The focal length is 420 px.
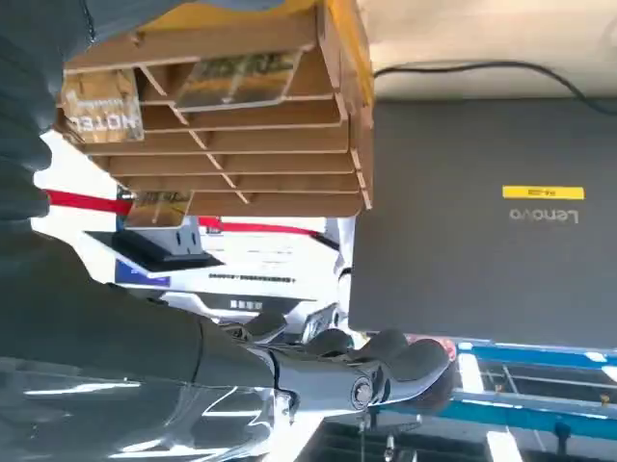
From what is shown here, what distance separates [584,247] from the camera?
14.41 inches

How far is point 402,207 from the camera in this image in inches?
16.39

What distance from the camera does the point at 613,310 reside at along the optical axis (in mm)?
344

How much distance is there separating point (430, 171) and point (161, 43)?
0.290 meters

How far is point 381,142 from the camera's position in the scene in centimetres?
44.6

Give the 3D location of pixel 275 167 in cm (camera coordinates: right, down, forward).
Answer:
(-2.3, -4.4, 29.6)

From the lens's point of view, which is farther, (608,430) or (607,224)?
(608,430)

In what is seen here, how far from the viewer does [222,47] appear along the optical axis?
203 millimetres

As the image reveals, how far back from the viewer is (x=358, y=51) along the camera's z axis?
0.264 metres

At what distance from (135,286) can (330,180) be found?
29.921ft

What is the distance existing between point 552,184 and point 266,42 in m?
0.327

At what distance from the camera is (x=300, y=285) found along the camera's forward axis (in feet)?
25.180

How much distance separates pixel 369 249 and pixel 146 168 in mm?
213

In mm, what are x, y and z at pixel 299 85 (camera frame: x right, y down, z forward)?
(-4, -75, 216)

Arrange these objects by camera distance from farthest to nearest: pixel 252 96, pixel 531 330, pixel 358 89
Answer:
pixel 531 330
pixel 358 89
pixel 252 96

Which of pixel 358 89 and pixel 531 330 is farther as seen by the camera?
pixel 531 330

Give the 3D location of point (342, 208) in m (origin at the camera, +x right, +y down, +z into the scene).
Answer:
(0.028, -0.018, 0.331)

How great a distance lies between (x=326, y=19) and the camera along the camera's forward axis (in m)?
0.195

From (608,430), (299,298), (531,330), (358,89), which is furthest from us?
(299,298)

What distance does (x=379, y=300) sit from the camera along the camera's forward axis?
392mm

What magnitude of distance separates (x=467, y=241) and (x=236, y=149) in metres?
0.238

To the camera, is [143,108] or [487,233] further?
[487,233]

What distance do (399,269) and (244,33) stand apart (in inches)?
10.44
